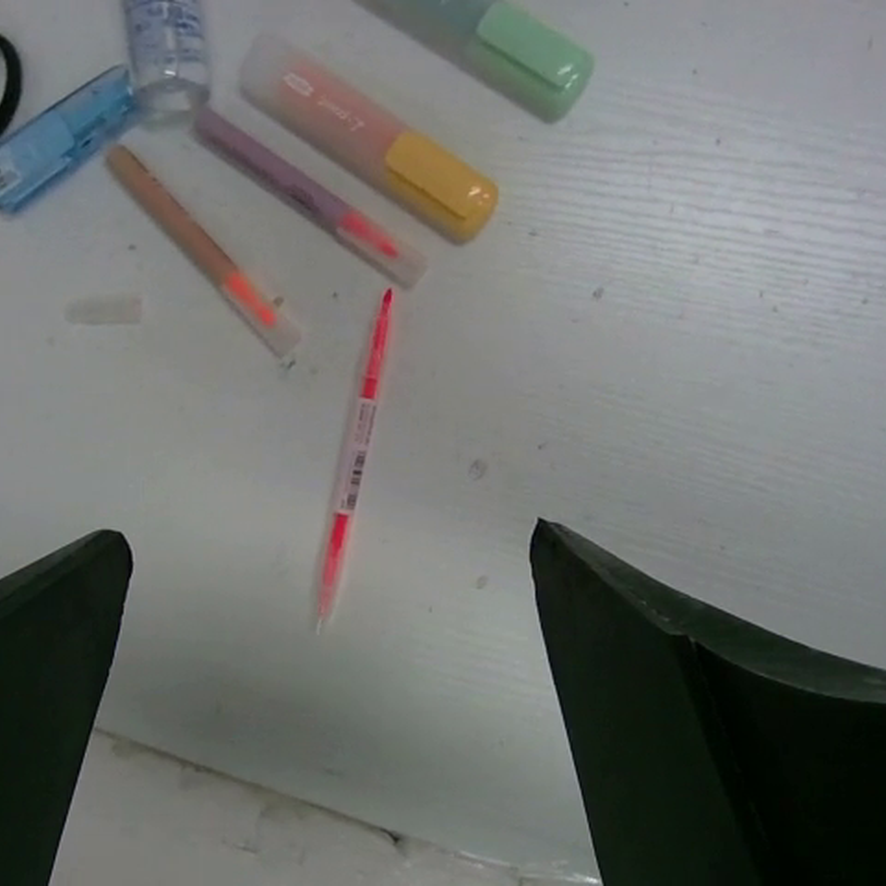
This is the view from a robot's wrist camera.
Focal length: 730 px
how far left-right is the red pen @ [357, 443] relative to the hand Answer: right: 0.7 cm
Are the gripper and the green marker @ [491, 37] aligned to within 4 cm? Answer: no
Estimate how much forward motion is left before the fingertips come level with the green marker @ [491, 37]. Answer: 20.9 cm
tcp to the red pen @ [357, 443] along the approach axis, how far Answer: 11.4 cm
